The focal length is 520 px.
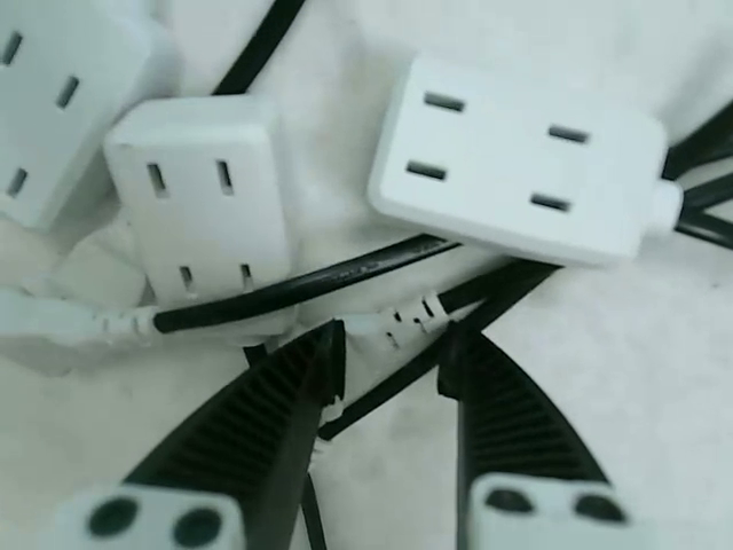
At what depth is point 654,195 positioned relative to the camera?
9.1 cm

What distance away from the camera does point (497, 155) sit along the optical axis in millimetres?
88

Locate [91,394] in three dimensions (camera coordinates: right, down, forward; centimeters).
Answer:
(-7.6, 3.6, 14.8)

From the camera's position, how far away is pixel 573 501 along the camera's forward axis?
7.5 centimetres

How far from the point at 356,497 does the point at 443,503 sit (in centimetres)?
2.5

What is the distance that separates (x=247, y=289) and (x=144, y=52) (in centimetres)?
5.0

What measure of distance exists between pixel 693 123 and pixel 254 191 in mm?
86

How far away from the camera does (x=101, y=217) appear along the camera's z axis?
124 millimetres

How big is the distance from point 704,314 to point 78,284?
14.2 centimetres

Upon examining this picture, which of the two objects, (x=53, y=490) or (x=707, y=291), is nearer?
(x=707, y=291)

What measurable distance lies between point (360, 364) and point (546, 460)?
5.5 cm

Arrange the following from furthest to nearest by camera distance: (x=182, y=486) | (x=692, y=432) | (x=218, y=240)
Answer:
(x=692, y=432) → (x=218, y=240) → (x=182, y=486)

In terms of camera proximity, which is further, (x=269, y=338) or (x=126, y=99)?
(x=269, y=338)

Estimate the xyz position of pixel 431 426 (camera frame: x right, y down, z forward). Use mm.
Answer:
(19, 42, 137)

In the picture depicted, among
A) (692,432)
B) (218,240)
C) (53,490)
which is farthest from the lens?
(53,490)

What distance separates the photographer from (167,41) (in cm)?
9.9

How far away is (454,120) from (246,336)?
7.1 centimetres

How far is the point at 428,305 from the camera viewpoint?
0.397 feet

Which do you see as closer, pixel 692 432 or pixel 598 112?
pixel 598 112

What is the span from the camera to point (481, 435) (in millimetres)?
91

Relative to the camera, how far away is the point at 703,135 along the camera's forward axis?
98mm

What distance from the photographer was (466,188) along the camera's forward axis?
0.289 ft

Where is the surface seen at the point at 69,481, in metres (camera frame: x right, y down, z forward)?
(-0.091, 0.067, 0.163)
